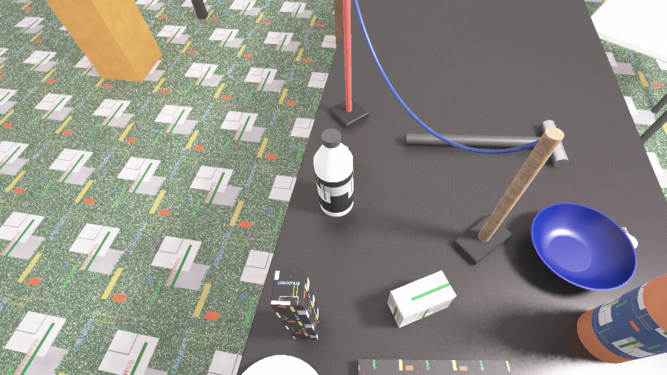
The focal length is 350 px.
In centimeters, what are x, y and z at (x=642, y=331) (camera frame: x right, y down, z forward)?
(37.6, 17.5, 42.0)

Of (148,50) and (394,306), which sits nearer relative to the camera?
(394,306)

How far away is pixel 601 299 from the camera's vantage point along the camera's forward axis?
56.0cm

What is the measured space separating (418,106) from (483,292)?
1.496 ft

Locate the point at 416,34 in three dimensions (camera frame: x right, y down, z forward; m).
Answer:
(0.241, -0.444, 1.002)

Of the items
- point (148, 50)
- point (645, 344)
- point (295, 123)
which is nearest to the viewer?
point (645, 344)

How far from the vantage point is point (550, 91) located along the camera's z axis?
0.84 metres

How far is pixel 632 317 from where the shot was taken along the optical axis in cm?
42.8

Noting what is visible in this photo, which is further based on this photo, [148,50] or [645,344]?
[148,50]

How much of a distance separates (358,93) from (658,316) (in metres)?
0.69

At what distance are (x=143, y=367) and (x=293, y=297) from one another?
40.23 inches

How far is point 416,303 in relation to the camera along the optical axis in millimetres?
510

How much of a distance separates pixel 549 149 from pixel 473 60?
60.6 centimetres

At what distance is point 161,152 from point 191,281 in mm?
700

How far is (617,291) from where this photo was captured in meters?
0.57

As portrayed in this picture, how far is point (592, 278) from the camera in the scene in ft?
1.87

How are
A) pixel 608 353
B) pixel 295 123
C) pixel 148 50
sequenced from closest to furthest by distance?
pixel 608 353
pixel 295 123
pixel 148 50

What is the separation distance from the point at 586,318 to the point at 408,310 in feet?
0.90

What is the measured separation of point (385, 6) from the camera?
3.601 feet

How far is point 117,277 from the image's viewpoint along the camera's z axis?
4.248 feet

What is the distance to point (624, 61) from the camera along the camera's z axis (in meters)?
1.84

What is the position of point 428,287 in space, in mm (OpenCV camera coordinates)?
(144, 152, 523)

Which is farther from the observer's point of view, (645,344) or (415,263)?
(415,263)
